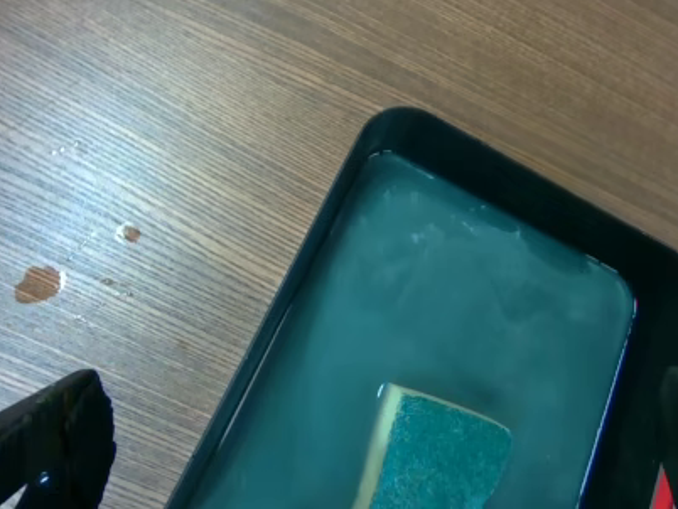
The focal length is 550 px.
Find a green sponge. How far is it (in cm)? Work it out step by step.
Pixel: (441, 447)
Opposite edges: (369, 445), (498, 479)
Apparent size = √((498 − 369)² + (479 − 445)²) = 133 px
Real size ≈ 5.7 cm
Distance from the camera = focal length × real size / apparent size = 550 × 5.7 / 133 = 23.6 cm
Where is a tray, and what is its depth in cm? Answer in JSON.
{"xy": [403, 135], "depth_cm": 27.0}
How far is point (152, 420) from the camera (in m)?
0.234
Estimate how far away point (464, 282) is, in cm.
28.1
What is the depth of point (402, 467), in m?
0.225
